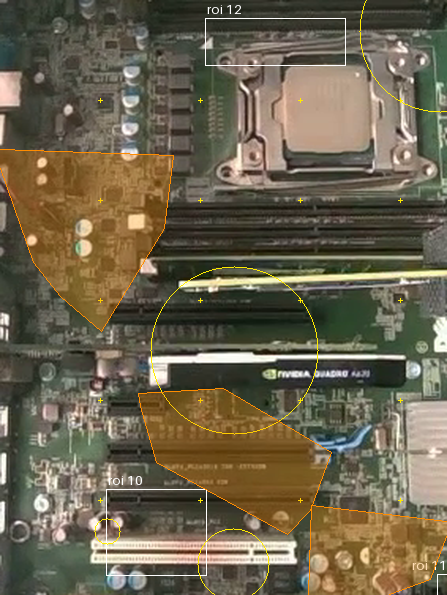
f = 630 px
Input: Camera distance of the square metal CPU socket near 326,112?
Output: 29.4 centimetres.
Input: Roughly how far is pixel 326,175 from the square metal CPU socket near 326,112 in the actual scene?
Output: 2.9 centimetres.
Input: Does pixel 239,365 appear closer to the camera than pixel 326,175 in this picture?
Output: Yes.
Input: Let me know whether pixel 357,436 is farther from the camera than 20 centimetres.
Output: Yes.
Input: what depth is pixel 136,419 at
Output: 27.9 centimetres.
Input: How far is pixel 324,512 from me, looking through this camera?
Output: 27.2 centimetres.
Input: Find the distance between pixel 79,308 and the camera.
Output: 28.7 centimetres.
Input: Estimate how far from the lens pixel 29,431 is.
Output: 27.9 centimetres.
